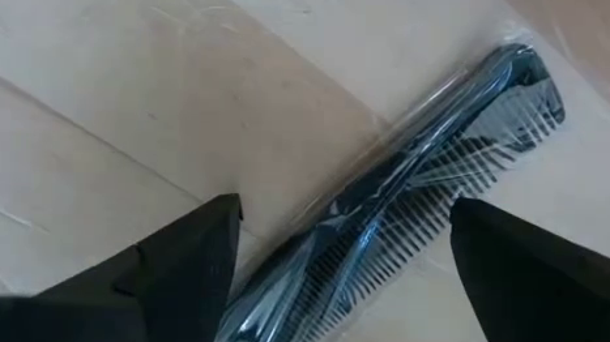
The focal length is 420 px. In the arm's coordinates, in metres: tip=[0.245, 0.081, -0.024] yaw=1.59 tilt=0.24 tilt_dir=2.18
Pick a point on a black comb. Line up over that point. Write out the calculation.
Black comb: at (490, 120)
Going straight down, the gripper lands at: (343, 209)
Gap right in the image ≈ 0.033 m
Gap up in the image ≈ 0.023 m
Image right, in the arm's axes = (cos(yaw), sin(yaw)) = (cos(1.59), sin(1.59)) = (-0.019, 1.000)
Image up, in the arm's axes = (-sin(yaw), cos(yaw)) = (-1.000, -0.019)
Move = gap right * image right + gap up * image up = 0.033 * (-0.019, 1.000) + 0.023 * (-1.000, -0.019) = (-0.024, 0.033) m
Target = tip + move = (0.245, 0.081) + (-0.024, 0.033) = (0.221, 0.114) m
Distance to move = sqrt((-0.024)^2 + 0.033^2) = 0.041 m
Already lined up (within 0.02 m)? 0.041 >= 0.02, so no
